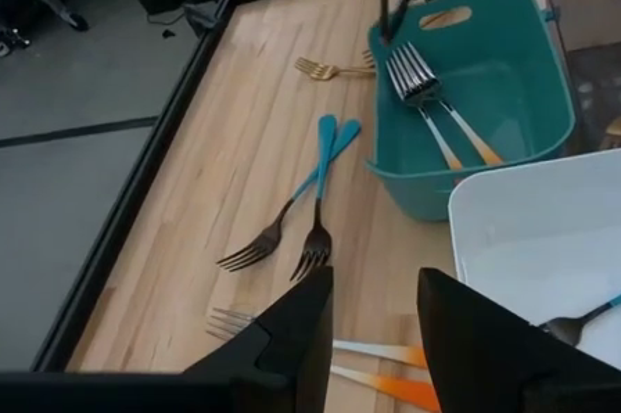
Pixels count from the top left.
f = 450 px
What's the sideways correction so the jaws line up with the white tray @ [569, 225]?
Options: 15.0 cm left | 15.0 cm right
Answer: 15.0 cm right
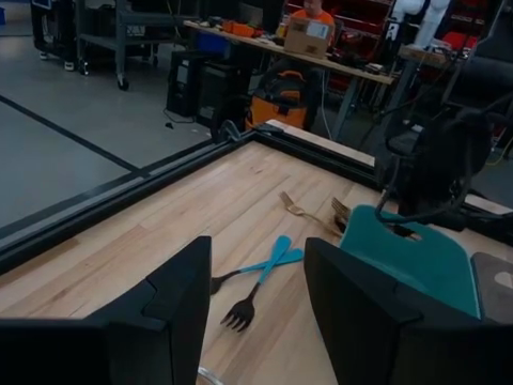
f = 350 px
What's the sideways correction so the jaws line up with the fork @ [239, 317]?
Answer: 0.1 cm left
